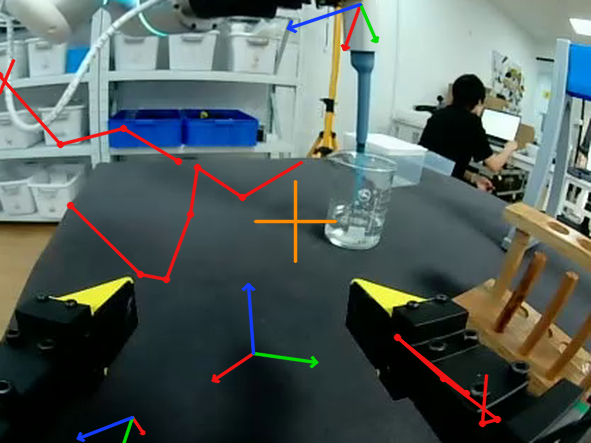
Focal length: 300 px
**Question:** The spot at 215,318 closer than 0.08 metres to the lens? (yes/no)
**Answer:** No

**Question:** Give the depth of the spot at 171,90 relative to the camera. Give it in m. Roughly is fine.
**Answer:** 1.9 metres or so.

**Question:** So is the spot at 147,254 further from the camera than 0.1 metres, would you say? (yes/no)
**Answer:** Yes

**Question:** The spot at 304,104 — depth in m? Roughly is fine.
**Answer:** It's roughly 2.3 metres from the lens.

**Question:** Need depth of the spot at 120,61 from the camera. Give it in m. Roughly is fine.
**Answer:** Approximately 1.2 metres.

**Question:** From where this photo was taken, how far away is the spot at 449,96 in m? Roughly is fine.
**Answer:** The spot at 449,96 sits about 2.8 metres away.

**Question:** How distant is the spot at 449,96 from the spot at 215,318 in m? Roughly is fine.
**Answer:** Close to 3.5 metres.

